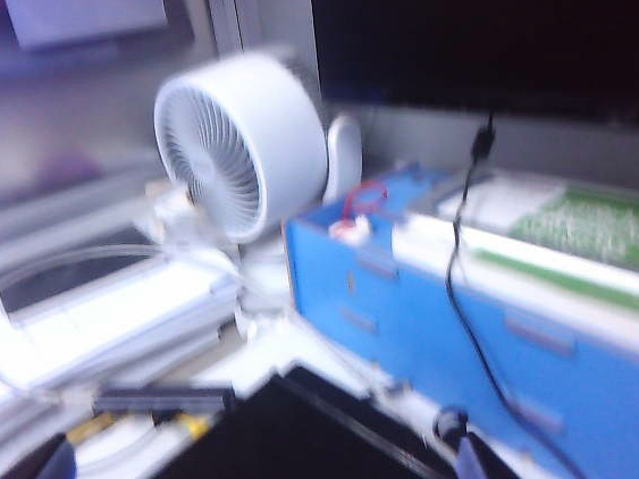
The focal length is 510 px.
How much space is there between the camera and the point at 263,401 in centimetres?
39.2

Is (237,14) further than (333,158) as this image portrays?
Yes

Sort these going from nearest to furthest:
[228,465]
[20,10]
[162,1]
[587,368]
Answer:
[587,368] → [228,465] → [20,10] → [162,1]

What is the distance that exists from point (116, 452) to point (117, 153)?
1.357 feet

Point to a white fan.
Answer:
[240,149]

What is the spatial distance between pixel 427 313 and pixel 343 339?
116 mm

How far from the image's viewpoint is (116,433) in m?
0.417

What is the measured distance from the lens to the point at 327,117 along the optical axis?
594 millimetres

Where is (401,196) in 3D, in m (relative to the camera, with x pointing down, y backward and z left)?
(-0.042, -0.503, -0.080)

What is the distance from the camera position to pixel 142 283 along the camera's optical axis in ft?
1.875

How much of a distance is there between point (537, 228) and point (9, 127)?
0.572 meters

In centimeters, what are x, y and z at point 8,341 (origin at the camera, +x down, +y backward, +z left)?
(9.8, -49.7, 29.9)

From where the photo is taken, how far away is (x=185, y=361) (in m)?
0.549

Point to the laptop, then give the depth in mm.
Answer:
(285, 450), 351 mm

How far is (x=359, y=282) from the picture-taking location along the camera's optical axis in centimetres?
42.5

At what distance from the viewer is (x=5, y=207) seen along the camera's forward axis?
614mm

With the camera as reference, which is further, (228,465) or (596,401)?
(228,465)

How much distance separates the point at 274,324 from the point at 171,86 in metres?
0.282

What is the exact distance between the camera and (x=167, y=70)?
0.695m
